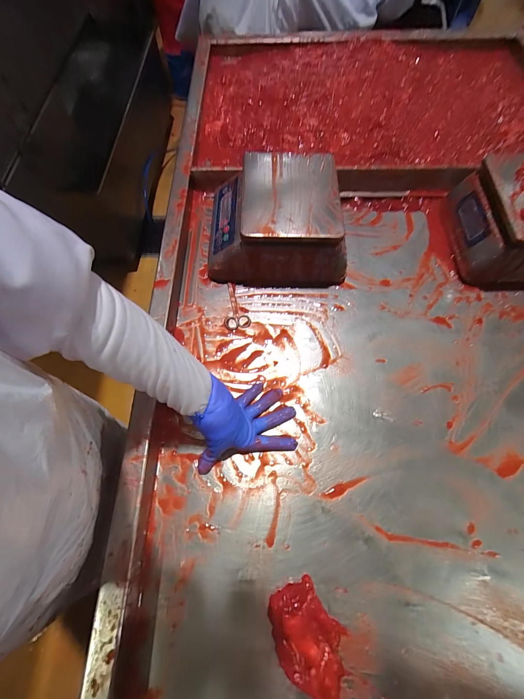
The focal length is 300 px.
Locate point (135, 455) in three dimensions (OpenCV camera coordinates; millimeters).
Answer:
(-194, 162, 455)

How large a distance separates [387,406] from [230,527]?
12.91 inches

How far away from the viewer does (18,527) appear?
0.19 metres

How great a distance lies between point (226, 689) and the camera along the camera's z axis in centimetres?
38.3

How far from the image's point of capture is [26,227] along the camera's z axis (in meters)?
0.21

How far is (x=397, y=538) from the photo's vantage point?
44.4cm

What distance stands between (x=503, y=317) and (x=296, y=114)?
720 millimetres

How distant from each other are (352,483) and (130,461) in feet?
1.15

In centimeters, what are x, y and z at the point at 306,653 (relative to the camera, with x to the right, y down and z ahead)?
(5.7, 38.7, 37.7)

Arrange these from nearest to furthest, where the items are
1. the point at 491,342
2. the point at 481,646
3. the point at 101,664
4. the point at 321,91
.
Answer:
1. the point at 101,664
2. the point at 481,646
3. the point at 491,342
4. the point at 321,91

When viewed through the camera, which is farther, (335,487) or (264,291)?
(264,291)

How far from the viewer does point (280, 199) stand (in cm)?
55.8

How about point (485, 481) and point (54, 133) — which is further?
point (54, 133)

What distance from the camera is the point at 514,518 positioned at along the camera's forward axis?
1.506 feet

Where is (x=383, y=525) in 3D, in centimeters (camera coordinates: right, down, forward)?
(18.5, 26.8, 45.1)

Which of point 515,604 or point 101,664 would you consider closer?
point 101,664

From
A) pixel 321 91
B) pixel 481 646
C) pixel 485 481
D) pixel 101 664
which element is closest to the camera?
pixel 101 664

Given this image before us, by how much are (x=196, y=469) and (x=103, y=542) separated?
30.0 centimetres

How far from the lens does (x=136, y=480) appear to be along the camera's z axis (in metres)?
0.44

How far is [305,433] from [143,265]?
4.542ft

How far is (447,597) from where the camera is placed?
1.374ft

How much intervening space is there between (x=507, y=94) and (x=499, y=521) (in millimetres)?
1147

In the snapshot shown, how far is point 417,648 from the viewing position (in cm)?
39.9
